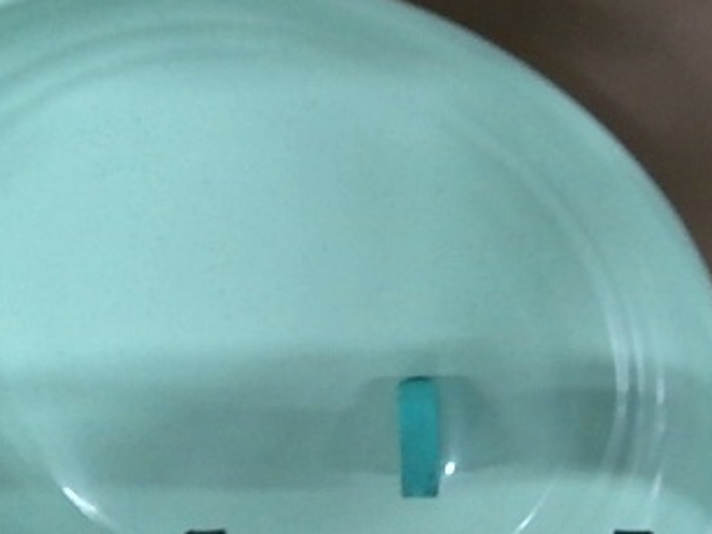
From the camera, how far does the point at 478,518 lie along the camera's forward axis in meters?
0.211

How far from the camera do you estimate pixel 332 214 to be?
0.181m

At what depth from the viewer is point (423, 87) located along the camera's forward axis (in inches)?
6.41

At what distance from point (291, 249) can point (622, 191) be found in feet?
0.224

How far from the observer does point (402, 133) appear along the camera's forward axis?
0.559 feet

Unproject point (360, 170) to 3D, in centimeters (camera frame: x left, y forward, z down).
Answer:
(-0.1, 17.6, -1.9)

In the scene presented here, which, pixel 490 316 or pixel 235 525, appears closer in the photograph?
pixel 490 316

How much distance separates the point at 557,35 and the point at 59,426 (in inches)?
5.50

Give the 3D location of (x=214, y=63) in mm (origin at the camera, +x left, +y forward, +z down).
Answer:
(26, 169, -37)

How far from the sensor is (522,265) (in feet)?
0.590

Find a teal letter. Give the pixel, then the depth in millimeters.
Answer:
(425,435), 193 millimeters

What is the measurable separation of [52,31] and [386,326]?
8.5 centimetres

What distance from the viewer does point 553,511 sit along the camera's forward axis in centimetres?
20.6

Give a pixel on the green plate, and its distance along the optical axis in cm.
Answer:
(77,244), 19.2 cm

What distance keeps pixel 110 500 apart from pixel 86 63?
4.16 inches

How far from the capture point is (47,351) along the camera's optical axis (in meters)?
0.205

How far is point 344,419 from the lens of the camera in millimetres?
204

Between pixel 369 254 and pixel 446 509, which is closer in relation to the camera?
pixel 369 254

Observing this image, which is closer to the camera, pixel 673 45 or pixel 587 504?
pixel 673 45
